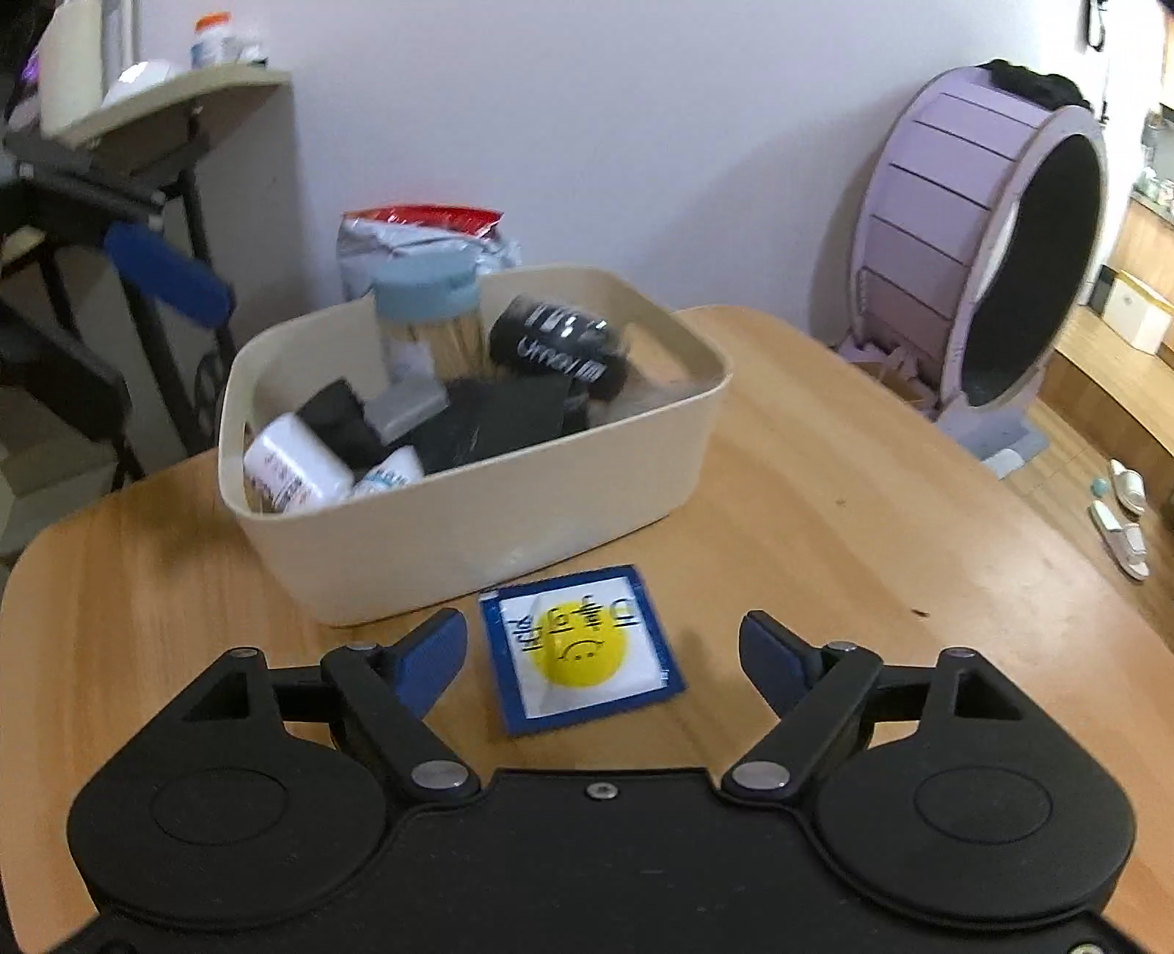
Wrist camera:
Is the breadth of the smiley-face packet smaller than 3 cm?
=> no
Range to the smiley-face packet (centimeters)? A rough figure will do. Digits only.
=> 18
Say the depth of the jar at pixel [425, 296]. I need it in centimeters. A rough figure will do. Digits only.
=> 19
